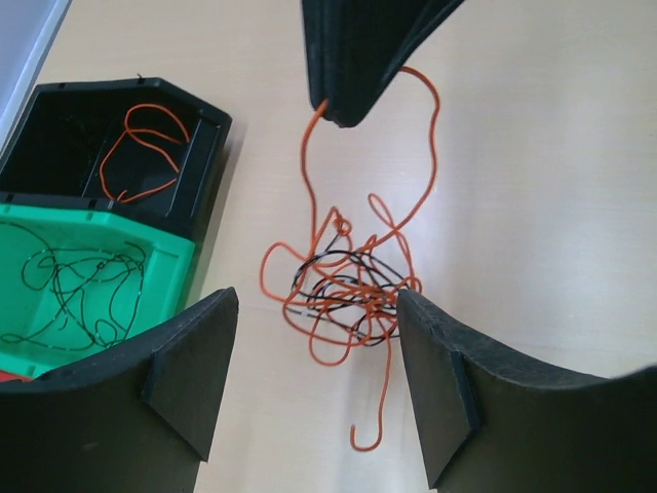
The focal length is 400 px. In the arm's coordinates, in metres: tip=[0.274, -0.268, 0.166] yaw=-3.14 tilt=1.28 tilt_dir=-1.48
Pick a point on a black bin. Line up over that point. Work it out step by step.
Black bin: pixel (69, 127)
Going straight down, the gripper lands at: (386, 350)
Gap right in the picture ≈ -0.294 m
Gap up in the picture ≈ 0.220 m
Picture right, in the arm's axes = (cos(yaw), sin(yaw)) = (cos(-3.14), sin(-3.14)) = (-1.000, -0.002)
Picture up, in the arm's axes = (-sin(yaw), cos(yaw)) = (0.002, -1.000)
Move = gap right × picture right + gap up × picture up = -0.294 × (-1.000, -0.002) + 0.220 × (0.002, -1.000) = (0.294, -0.219) m
Target = tip + move = (0.274, -0.268) + (0.294, -0.219) = (0.568, -0.487) m
Distance to move = √(0.294² + (-0.219)²) = 0.367 m
Lined up before moving (within 0.02 m)? 0.367 ≥ 0.02, so no
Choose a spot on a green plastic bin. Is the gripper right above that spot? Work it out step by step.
Green plastic bin: pixel (89, 279)
Going straight down, the gripper lands at: (386, 350)
Gap right in the picture ≈ -0.266 m
Gap up in the picture ≈ 0.071 m
Picture right, in the arm's axes = (cos(yaw), sin(yaw)) = (cos(-3.14), sin(-3.14)) = (-1.000, -0.002)
Picture up, in the arm's axes = (-sin(yaw), cos(yaw)) = (0.002, -1.000)
Move = gap right × picture right + gap up × picture up = -0.266 × (-1.000, -0.002) + 0.071 × (0.002, -1.000) = (0.266, -0.070) m
Target = tip + move = (0.274, -0.268) + (0.266, -0.070) = (0.540, -0.338) m
Distance to move = √(0.266² + (-0.070)²) = 0.275 m
Lined up (within 0.02 m)? 0.275 ≥ 0.02, so no
